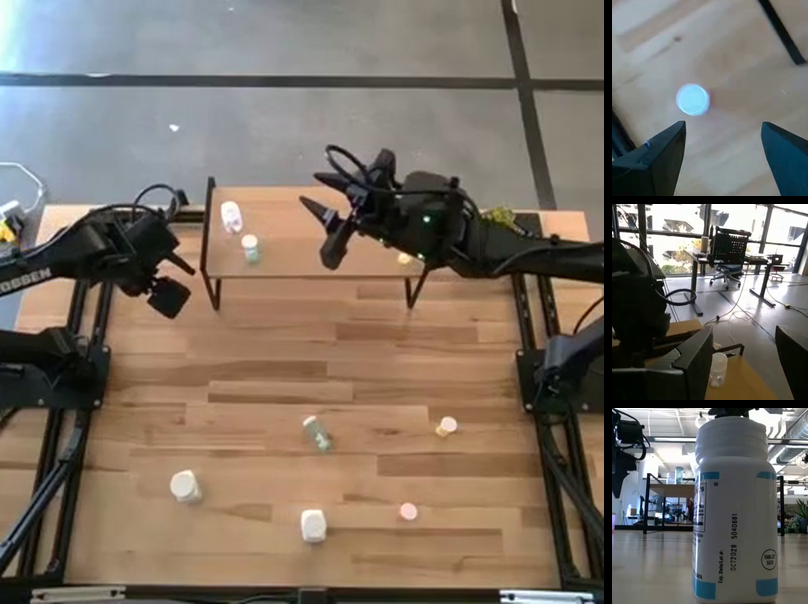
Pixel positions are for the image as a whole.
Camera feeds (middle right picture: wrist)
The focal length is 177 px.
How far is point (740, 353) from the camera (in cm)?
42.3
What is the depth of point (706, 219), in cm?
337.7
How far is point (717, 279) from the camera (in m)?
3.772
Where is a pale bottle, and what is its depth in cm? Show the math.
Location: (717, 368)
Opposite edges: (716, 387), (721, 352)
Span in pixels = √((721 - 716)² + (387 - 352)²) = 35 px
Real span ≈ 7.0 cm
Distance from the camera = focal length · real span / span in pixels = 177 · 7.0 / 35 = 35.4 cm
